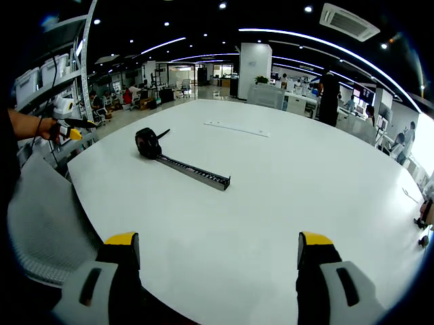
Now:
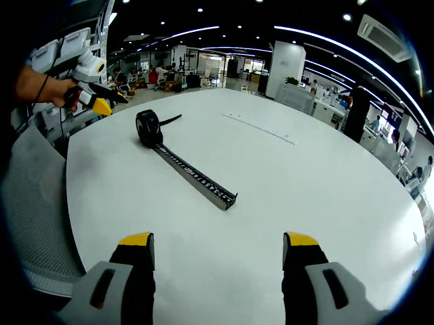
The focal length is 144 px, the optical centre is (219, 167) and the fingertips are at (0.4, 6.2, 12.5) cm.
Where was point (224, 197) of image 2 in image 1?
[221, 181]
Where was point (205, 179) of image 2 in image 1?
[204, 173]
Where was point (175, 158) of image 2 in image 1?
[176, 163]
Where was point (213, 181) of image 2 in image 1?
[210, 172]
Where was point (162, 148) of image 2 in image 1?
[163, 157]
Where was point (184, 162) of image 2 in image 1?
[185, 164]
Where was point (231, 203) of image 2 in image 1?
[227, 184]
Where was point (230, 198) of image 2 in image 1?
[225, 180]
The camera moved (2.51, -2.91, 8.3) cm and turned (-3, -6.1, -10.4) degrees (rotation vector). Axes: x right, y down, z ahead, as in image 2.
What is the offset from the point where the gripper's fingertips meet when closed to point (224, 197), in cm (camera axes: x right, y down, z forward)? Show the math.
Same point in image 1: (221, 181)
Lens distortion: small
Corrected for the turn = (221, 181) rotated by (3, 6.1, 10.4) degrees = (234, 175)
Parallax in y = 175 − 197 = -22 px
Pixels from centre = 175 − 167 = 8 px
Depth = (focal length × move down − pixels from centre × move ahead) / parallax = (144 × (-2.91) − 8 × 8.3) / (-22) = (-419.04 − 66.4) / (-22) = -485.44 / (-22) = 22.1 cm
Right of the camera = (x − centre x) × depth / focal length = (224 − 219) × 22.1 / 144 = 0.8 cm
Down from the camera = (y − centre y) × depth / focal length = (197 − 167) × 22.1 / 144 = 4.6 cm
Offset = (right, down, depth) − fingertips = (0.8, 4.6, 22.1) − (0.4, 6.2, 12.5) = (0.4, -1.6, 9.6) cm
Would closing now pinch that exact spot? no
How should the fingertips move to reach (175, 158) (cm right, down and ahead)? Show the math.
Same point in image 1: (176, 163)
Lens distortion: small
Corrected for the turn = (176, 163) rotated by (3, 6.1, 10.4) degrees = (194, 149)
Parallax in x = 194 − 175 = 19 px
Pixels from centre = 194 − 219 = -25 px
Depth = (focal length × move right − pixels from centre × move ahead) / parallax = (144 × 2.51 − (-25) × 8.3) / 19 = (361.44 − (-207.5)) / 19 = 568.94 / 19 = 29.9 cm
Right of the camera ≈ -9.5 cm
Down from the camera ≈ -2.0 cm
Offset = (right, down, depth) − fingertips = (-9.5, -2.0, 29.9) − (0.4, 6.2, 12.5) = (-9.9, -8.2, 17.4) cm
Would closing now pinch that exact spot? no
